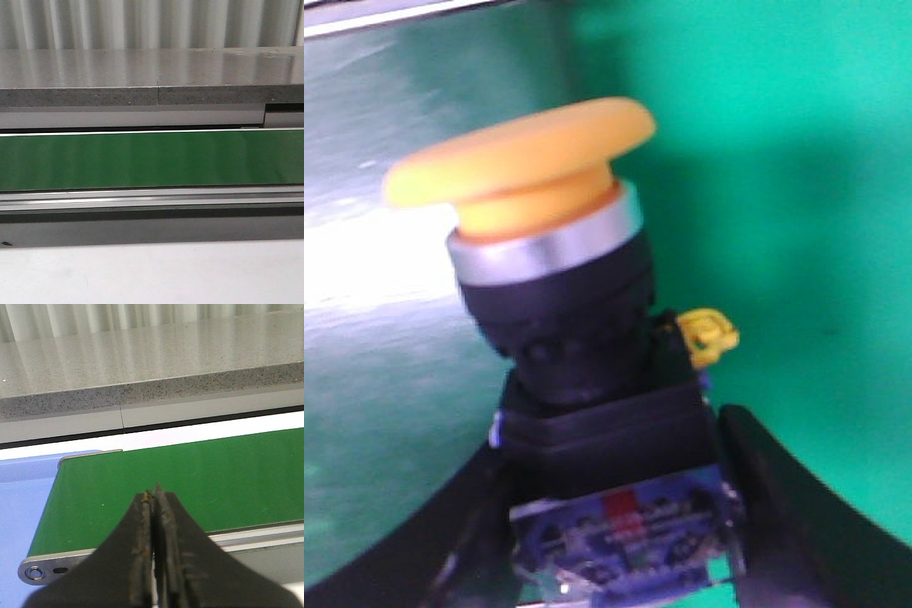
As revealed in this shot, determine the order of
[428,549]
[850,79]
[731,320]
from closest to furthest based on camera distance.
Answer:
[428,549], [850,79], [731,320]

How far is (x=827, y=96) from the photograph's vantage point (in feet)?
0.592

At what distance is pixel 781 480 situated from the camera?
0.083m

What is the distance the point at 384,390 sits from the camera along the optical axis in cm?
16.4

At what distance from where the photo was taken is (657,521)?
89mm

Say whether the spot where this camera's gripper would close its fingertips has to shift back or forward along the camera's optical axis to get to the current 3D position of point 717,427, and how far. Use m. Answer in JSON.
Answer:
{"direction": "back", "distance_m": 0.021}

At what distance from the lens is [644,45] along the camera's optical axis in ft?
0.585

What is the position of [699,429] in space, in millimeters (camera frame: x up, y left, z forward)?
(-18, -13, 90)

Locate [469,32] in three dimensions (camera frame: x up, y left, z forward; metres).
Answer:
(0.065, 0.033, 0.149)

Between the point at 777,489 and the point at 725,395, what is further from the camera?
the point at 725,395

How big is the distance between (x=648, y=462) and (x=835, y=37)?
0.469 feet

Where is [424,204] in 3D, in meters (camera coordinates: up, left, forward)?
(0.013, 0.025, 0.084)

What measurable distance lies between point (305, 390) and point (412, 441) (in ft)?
0.099

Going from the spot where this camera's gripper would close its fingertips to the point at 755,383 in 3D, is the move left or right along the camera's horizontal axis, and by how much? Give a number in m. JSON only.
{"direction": "right", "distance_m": 0.044}

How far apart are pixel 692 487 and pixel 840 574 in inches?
1.07

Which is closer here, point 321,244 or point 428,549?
point 428,549

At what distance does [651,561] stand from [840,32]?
15.4 cm

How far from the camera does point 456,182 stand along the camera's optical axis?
3.17 inches

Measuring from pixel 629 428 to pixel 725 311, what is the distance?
11.9 cm

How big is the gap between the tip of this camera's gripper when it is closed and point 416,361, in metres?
0.072

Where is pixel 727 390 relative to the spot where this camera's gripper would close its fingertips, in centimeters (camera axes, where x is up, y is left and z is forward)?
(0.0, -3.5, 9.2)

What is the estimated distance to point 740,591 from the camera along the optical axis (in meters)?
0.063

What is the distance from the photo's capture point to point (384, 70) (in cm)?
15.1

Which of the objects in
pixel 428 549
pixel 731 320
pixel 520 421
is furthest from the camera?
pixel 731 320

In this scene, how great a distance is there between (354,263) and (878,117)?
0.151 m

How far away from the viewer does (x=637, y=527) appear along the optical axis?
3.51 inches

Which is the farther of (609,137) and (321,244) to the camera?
(321,244)
